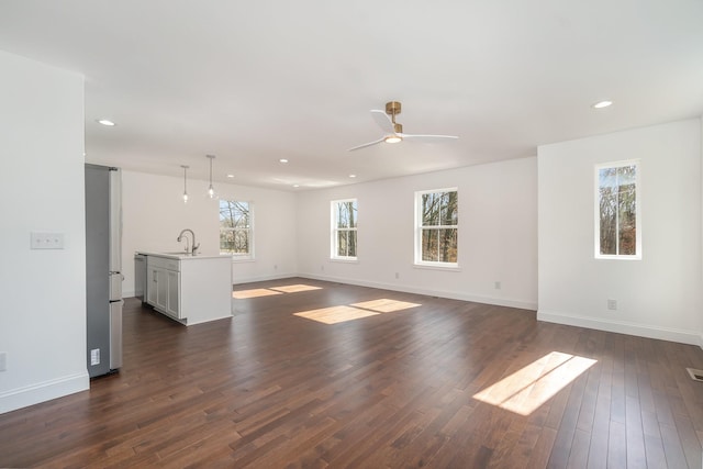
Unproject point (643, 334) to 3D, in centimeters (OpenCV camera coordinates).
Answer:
(348, 119, 383)

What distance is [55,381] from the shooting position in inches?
94.0

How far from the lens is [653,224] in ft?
12.3

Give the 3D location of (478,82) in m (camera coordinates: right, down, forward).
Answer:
(1.05, -1.26, 2.66)

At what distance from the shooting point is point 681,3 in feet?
5.78

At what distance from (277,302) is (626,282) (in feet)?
16.8

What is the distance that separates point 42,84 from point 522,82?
12.2 ft

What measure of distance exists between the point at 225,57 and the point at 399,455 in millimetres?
2804

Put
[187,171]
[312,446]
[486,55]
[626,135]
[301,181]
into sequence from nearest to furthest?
[312,446] → [486,55] → [626,135] → [187,171] → [301,181]

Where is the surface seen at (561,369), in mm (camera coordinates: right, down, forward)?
(1924, 1236, 2932)

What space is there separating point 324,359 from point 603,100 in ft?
11.9

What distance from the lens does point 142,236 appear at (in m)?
6.45

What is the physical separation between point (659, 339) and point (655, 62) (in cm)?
313

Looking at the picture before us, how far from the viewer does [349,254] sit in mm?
8234

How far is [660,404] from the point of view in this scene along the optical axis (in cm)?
231

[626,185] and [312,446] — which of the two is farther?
[626,185]

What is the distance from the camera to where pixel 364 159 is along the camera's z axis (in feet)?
17.5

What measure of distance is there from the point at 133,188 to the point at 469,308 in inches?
265

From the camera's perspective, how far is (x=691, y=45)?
2.15 meters

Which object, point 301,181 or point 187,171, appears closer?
point 187,171

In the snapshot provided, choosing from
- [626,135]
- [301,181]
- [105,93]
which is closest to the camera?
[105,93]

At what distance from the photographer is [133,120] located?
11.6ft

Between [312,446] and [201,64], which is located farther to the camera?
[201,64]
